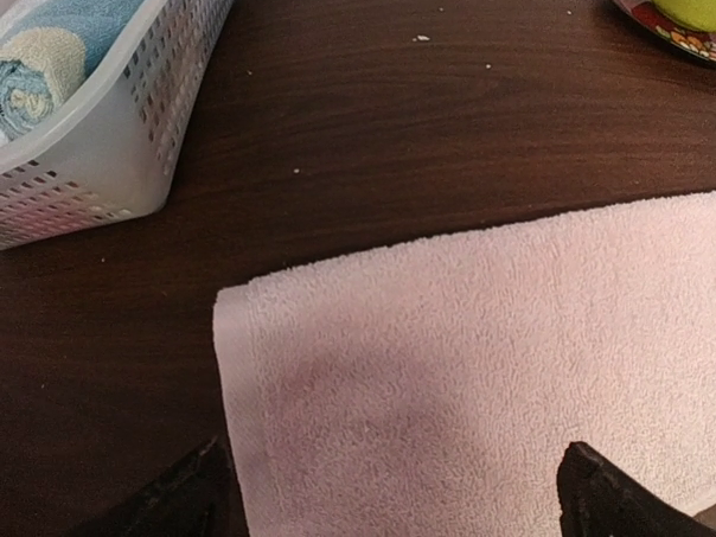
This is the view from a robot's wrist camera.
<question>Tell me how to nudge the arm so it's aiming right at the bowl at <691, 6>.</question>
<answer>right 25.0 cm; up 19.3 cm</answer>
<question>how far is the white basket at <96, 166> in front of gripper along the direction its pointing</question>
<answer>~8.1 cm</answer>
<question>The gripper tips — how far from the towel at <411, 385>?</question>
<answer>~6.1 cm</answer>
<question>Would moving the gripper 50 cm in its pointing direction leave it still before the bowl? True or false?</question>
<answer>false</answer>
<question>In which direction and by how much should the end effector translate sideways to align with the white basket?</question>
<answer>left 13.1 cm</answer>
